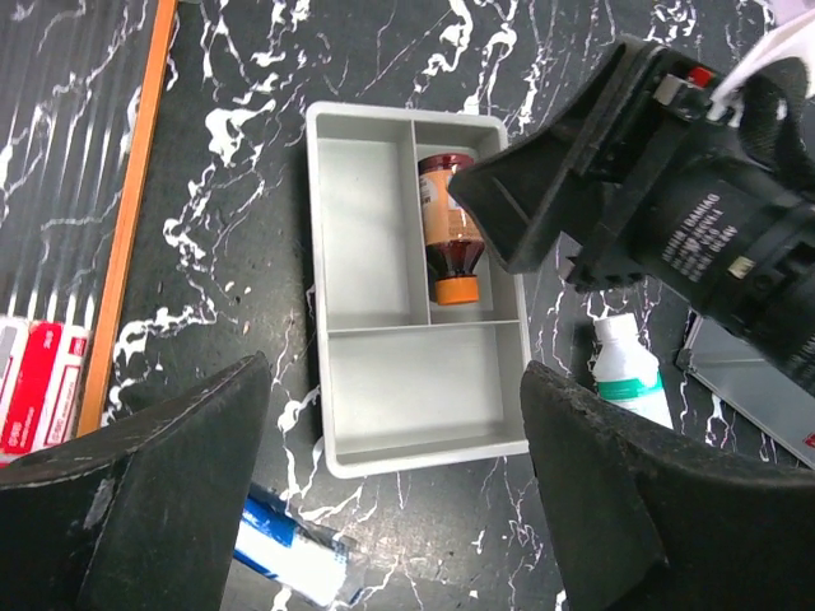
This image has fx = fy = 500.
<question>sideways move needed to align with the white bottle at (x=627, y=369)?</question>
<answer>Right by 0.165 metres.</answer>
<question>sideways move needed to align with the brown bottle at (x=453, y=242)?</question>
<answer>Right by 0.037 metres.</answer>
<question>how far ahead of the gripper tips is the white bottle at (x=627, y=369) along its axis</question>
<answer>0.115 metres.</answer>
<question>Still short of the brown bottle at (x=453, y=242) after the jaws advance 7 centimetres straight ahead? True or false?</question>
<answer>True.</answer>
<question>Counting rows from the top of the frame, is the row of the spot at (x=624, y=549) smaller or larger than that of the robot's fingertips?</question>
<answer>Larger.</answer>
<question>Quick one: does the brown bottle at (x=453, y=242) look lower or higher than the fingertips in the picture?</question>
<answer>Higher.</answer>
